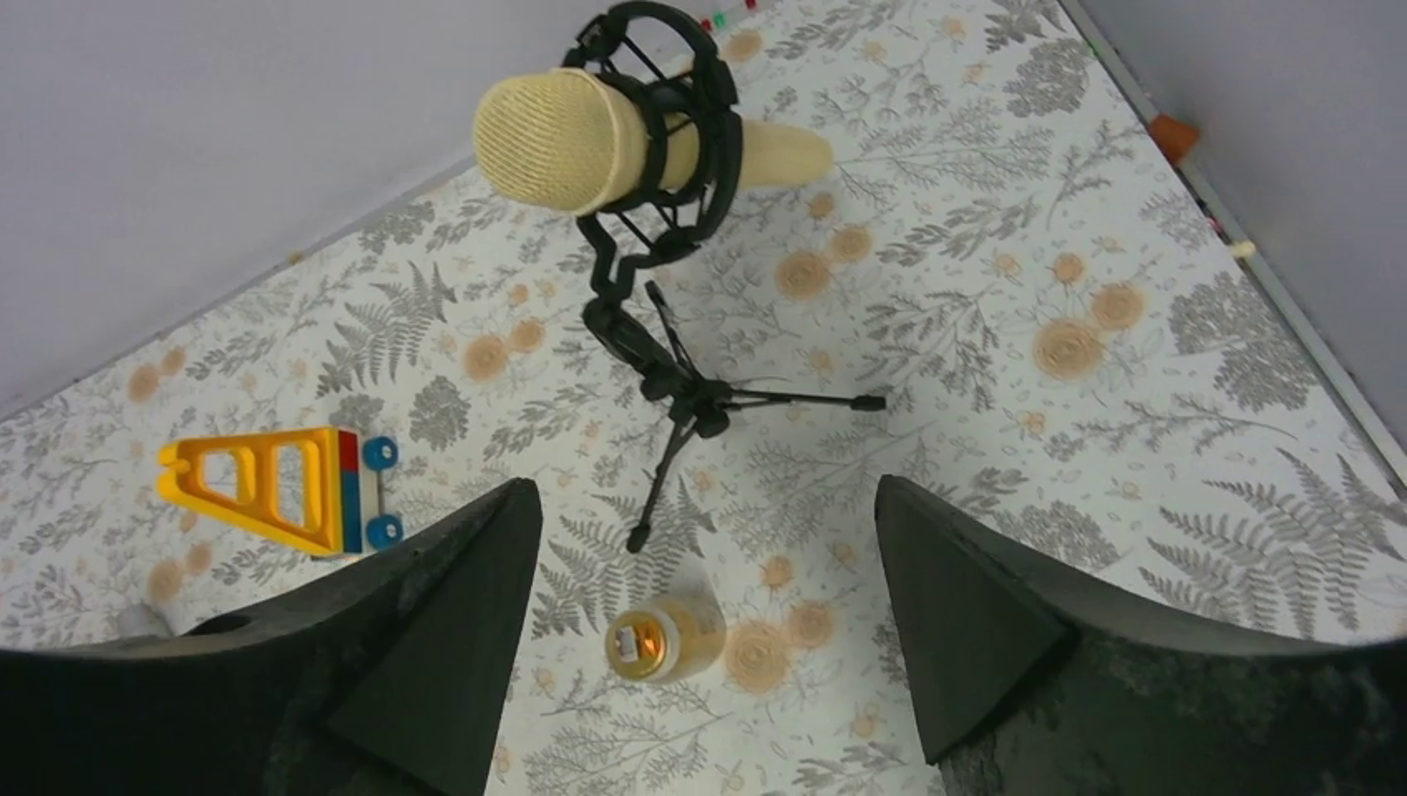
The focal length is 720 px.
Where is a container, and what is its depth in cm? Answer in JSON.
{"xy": [666, 637], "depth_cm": 39.1}
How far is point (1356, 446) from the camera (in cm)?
39.8
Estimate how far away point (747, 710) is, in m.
0.46
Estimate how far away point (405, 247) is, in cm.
63.6
